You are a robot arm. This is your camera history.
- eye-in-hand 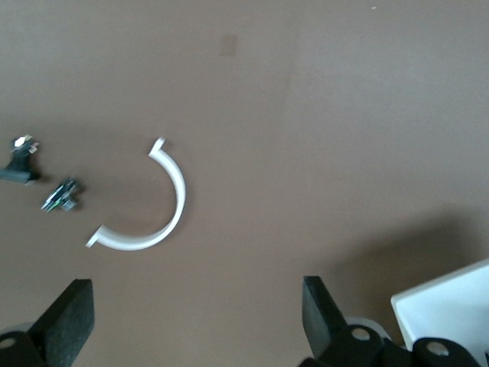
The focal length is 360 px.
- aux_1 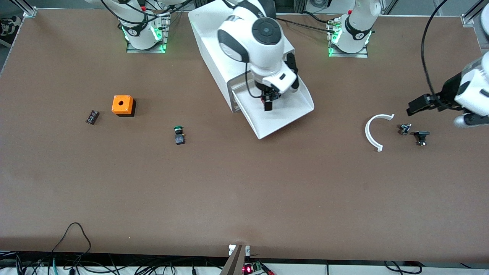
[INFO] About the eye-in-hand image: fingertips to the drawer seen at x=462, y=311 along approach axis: 24 centimetres
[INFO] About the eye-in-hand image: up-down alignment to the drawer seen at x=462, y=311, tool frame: down: 15 centimetres
